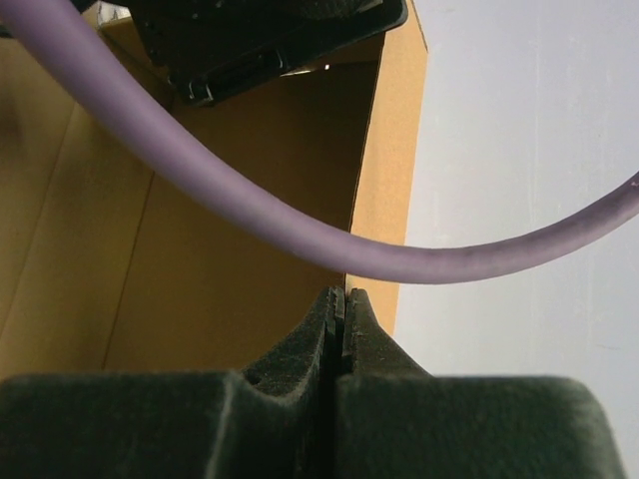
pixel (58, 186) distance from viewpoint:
24.2 cm
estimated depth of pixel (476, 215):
57.0 cm
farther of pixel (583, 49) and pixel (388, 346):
Pixel (583, 49)
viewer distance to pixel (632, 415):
48.4 cm
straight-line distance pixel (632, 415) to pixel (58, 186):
61.9 cm
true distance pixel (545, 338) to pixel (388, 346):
53.2 cm
